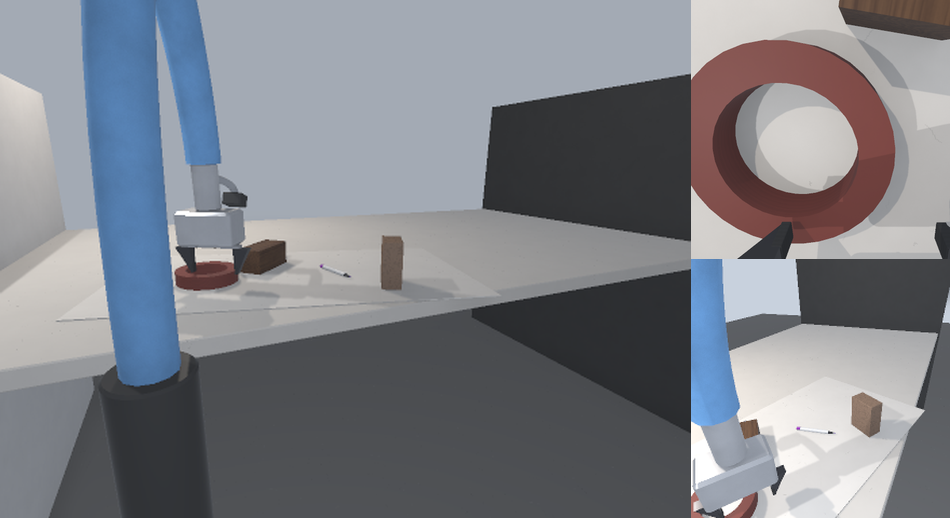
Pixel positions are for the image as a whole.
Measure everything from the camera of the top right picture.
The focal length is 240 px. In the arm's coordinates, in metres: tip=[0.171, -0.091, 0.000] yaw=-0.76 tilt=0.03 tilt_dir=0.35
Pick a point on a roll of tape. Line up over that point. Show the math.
Roll of tape: pixel (725, 164)
Spot straight below the gripper: (862, 197)
Offset right in the image ≈ -0.077 m
Offset up in the image ≈ 0.033 m
Image right, in the arm's axes = (cos(yaw), sin(yaw)) = (cos(-0.76), sin(-0.76)) = (0.725, -0.689)
Image up, in the arm's axes = (-sin(yaw), cos(yaw)) = (0.689, 0.725)
Move = offset right × image right + offset up × image up = -0.077 × (0.725, -0.689) + 0.033 × (0.689, 0.725) = (-0.033, 0.077) m
Goal = tip + move = (0.171, -0.091) + (-0.033, 0.077) = (0.138, -0.014) m
Distance to move = √((-0.033)² + 0.077²) = 0.084 m
Lined up already (within 0.02 m)? 0.084 ≥ 0.02, so no
